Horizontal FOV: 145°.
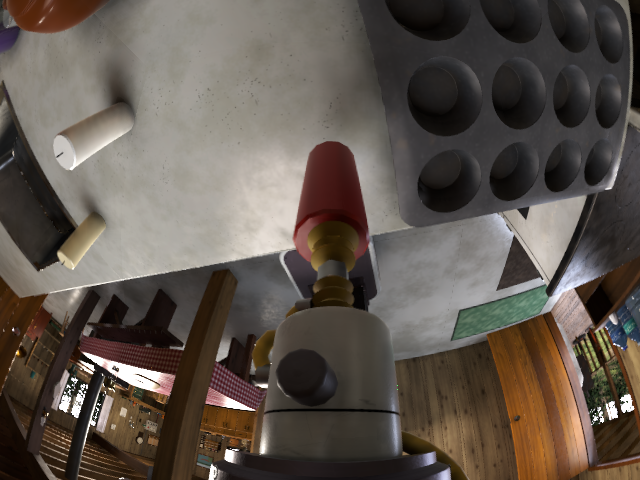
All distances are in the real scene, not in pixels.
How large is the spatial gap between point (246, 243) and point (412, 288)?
1.708 meters

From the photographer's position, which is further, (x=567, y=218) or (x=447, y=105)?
(x=567, y=218)

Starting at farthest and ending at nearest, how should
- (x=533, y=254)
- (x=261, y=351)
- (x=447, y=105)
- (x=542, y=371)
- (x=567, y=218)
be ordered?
(x=542, y=371)
(x=533, y=254)
(x=567, y=218)
(x=447, y=105)
(x=261, y=351)

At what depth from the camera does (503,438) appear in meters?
1.562

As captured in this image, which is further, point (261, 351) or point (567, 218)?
point (567, 218)

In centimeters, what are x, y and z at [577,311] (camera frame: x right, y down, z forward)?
(384.6, 106.8, 225.3)

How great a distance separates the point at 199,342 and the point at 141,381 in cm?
139.3

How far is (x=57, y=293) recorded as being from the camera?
8.164ft

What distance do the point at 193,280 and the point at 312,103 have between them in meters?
1.972

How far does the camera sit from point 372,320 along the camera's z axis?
70mm

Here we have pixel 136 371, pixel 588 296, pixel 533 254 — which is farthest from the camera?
pixel 136 371

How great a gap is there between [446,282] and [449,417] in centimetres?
166.8

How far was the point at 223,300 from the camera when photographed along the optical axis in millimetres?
1565

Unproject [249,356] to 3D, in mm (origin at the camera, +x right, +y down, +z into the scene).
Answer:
(-672, 1110, 2172)

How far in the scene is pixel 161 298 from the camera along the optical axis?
1.938 meters

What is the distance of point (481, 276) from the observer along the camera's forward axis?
66.78 inches

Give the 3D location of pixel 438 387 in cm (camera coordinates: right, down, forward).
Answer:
(134.3, 167.1, 231.0)

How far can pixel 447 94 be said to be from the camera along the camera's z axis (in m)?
0.187

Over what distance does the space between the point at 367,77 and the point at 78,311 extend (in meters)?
3.498

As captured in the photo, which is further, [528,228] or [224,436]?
[224,436]

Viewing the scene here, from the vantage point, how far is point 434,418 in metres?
2.057

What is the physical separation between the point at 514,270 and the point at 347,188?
220.8 centimetres

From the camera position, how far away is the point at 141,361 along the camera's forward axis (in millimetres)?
1469
